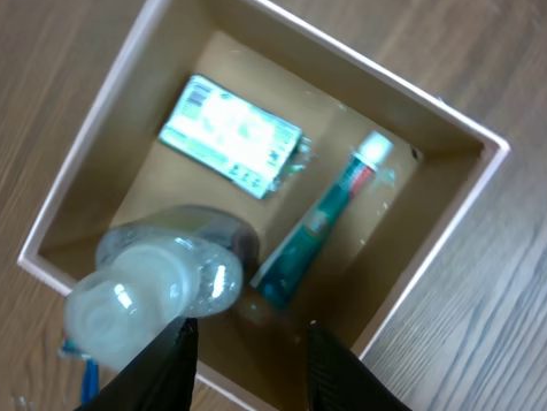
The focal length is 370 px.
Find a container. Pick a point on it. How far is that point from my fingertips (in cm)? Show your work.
Where the fingertips would meet: at (245, 337), depth ≈ 9.5 cm
Container: at (391, 213), depth ≈ 27.3 cm
Forward = object depth - fingertip depth = 27.3 - 9.5 = 17.8 cm
Right of the fingertips ≈ 10.5 cm
Down from the fingertips ≈ -2.8 cm
Straight-line distance = sqrt(forward^2 + right^2 + down^2) = sqrt(17.8^2 + 10.5^2 + (-2.8)^2) = 20.9 cm
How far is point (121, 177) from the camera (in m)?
0.27
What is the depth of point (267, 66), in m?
0.28
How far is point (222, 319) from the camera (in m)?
0.27
